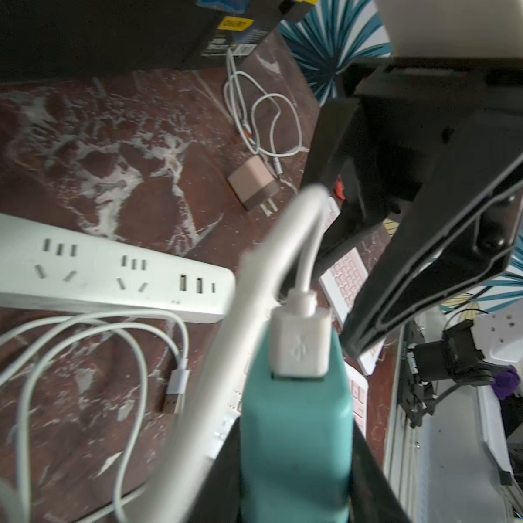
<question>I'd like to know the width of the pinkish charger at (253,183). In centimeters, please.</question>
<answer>About 4.6 centimeters.</answer>
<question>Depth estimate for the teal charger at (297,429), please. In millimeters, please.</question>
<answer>About 63 millimeters.</answer>
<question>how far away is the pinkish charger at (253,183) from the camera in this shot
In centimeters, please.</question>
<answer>About 32.1 centimeters.</answer>
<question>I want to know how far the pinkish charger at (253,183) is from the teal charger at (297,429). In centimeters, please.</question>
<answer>About 28.5 centimeters.</answer>
